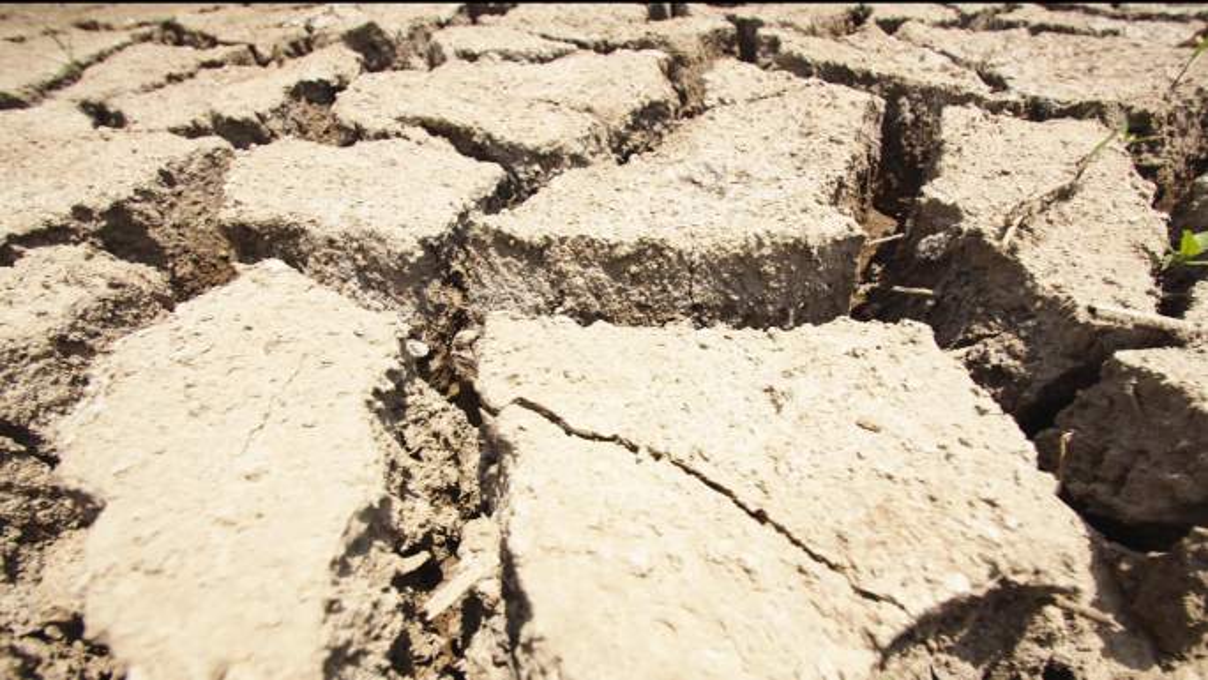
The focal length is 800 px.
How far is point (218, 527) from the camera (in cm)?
24.4
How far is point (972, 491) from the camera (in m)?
0.26
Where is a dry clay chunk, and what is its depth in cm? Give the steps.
Pixel: (783, 463)
Edge pixels: (513, 463), (1079, 521)
Size in the image = √((1079 - 513)² + (521 - 463)²) = 569 px
True size ≈ 19.0 cm
Depth = focal length × true size / size in the image = 800 × 19.0 / 569 = 26.7 cm
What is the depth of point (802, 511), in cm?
25.7
